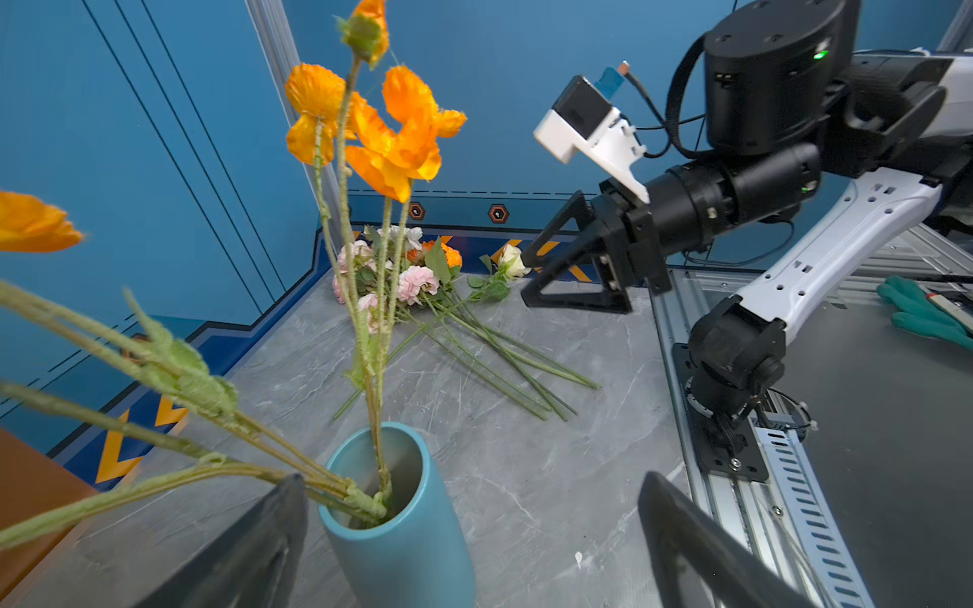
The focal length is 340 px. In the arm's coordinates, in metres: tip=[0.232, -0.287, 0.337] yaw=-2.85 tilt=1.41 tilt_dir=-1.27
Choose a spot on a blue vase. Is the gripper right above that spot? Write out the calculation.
Blue vase: pixel (407, 564)
Where the gripper would land: below the picture
Offset right in the picture ~ -0.054 m
Offset up in the picture ~ 0.034 m
Picture right, in the arm's axes = (cos(yaw), sin(yaw)) = (cos(-2.85), sin(-2.85)) = (-0.958, -0.287)
Picture up, in the arm's axes = (-sin(yaw), cos(yaw)) = (0.287, -0.958)
Move = offset right * picture right + offset up * picture up = -0.054 * (-0.958, -0.287) + 0.034 * (0.287, -0.958) = (0.061, -0.017) m
Target = tip + move = (0.232, -0.287) + (0.061, -0.017) = (0.293, -0.304) m
Distance to move = sqrt(0.061**2 + (-0.017)**2) = 0.063 m
Lined up (within 0.02 m)? 0.063 >= 0.02, so no
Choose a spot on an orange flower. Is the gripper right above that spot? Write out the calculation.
Orange flower: pixel (400, 157)
Where the gripper would land: below the picture
Offset right in the picture ~ -0.038 m
Offset up in the picture ~ 0.164 m
Picture right, in the arm's axes = (cos(yaw), sin(yaw)) = (cos(-2.85), sin(-2.85)) = (-0.958, -0.287)
Picture up, in the arm's axes = (-sin(yaw), cos(yaw)) = (0.287, -0.958)
Move = offset right * picture right + offset up * picture up = -0.038 * (-0.958, -0.287) + 0.164 * (0.287, -0.958) = (0.083, -0.146) m
Target = tip + move = (0.232, -0.287) + (0.083, -0.146) = (0.315, -0.433) m
Distance to move = sqrt(0.083**2 + (-0.146)**2) = 0.168 m
Lined up (within 0.02 m)? 0.168 >= 0.02, so no
